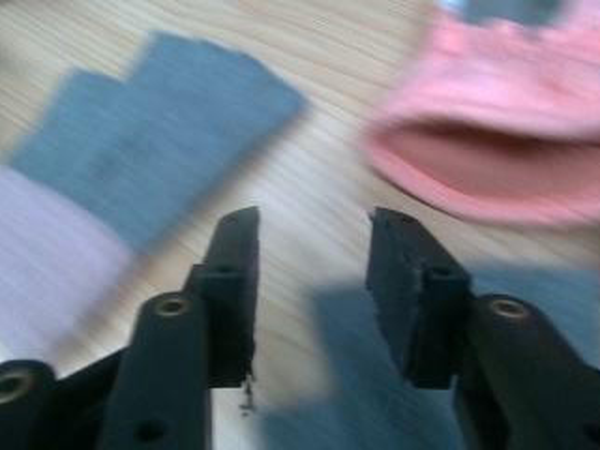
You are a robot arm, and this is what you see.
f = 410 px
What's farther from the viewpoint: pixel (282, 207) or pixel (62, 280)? pixel (282, 207)
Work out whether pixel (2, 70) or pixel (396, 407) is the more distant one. The farther one is pixel (2, 70).
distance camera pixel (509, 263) Its depth is about 154 millimetres.
